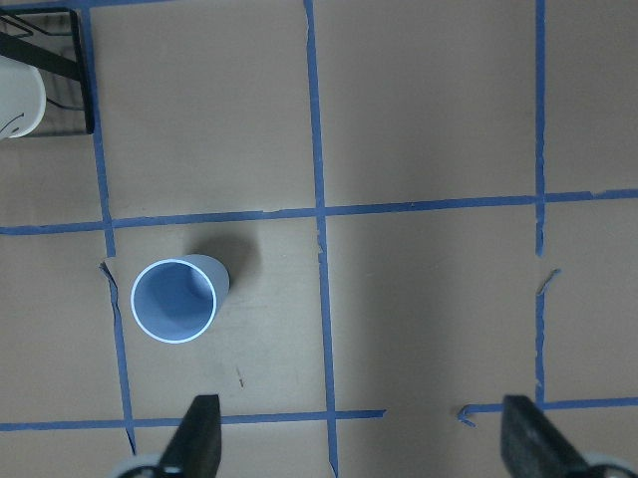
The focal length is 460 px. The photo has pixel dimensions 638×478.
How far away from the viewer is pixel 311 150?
508mm

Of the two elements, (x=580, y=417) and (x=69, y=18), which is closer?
(x=69, y=18)

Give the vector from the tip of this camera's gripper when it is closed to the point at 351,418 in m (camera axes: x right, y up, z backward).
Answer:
(0.021, -0.154, -0.382)

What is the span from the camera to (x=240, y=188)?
0.515 m

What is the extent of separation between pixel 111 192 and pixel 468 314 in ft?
1.399

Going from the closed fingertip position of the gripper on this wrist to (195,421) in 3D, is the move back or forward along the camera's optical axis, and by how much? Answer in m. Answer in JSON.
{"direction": "back", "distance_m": 0.033}

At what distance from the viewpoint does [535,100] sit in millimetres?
494

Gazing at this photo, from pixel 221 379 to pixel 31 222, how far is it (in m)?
0.284

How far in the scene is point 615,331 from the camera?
520 mm

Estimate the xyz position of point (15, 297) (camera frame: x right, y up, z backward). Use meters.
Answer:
(-0.360, -0.069, -0.537)

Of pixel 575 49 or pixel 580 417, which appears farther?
pixel 580 417

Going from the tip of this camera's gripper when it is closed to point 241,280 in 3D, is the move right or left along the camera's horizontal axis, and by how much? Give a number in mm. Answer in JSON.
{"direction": "left", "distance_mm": 105}

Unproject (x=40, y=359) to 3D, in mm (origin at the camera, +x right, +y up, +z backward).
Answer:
(-336, -145, -545)

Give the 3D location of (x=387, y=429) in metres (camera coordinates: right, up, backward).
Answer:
(0.075, -0.226, -0.542)

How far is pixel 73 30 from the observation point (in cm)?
48.9

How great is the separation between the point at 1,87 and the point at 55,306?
0.252 metres

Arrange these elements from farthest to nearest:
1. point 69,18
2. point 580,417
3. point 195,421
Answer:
point 580,417 > point 69,18 > point 195,421

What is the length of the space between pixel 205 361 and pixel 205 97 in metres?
0.302

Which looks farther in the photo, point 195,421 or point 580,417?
point 580,417

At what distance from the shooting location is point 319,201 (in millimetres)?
514

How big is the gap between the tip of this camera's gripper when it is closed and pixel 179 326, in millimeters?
351

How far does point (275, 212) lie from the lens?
1.698 feet

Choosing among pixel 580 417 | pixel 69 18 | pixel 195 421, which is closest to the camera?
pixel 195 421

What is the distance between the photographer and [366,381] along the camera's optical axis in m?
0.536

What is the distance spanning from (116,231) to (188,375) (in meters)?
0.188

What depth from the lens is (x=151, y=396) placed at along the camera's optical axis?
547 mm

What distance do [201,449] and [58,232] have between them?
0.489m
